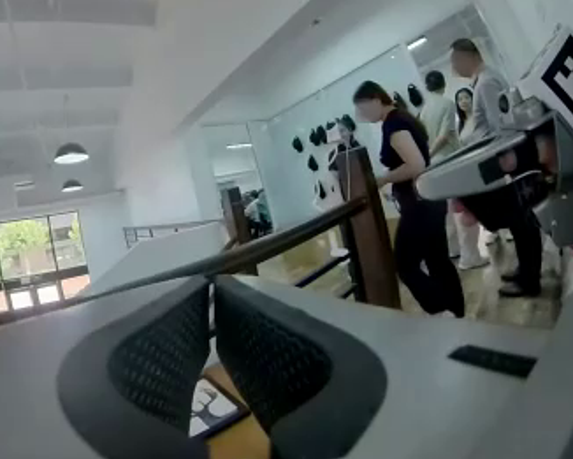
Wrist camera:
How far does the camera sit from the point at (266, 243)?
Around 1.01 m.
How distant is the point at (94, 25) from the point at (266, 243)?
Around 3.50 m.
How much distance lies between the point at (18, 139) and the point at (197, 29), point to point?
Around 4.72 m.
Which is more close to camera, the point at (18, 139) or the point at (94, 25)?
The point at (94, 25).
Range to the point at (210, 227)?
Around 2.49 m.
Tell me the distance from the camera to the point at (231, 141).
Around 4.11 m.
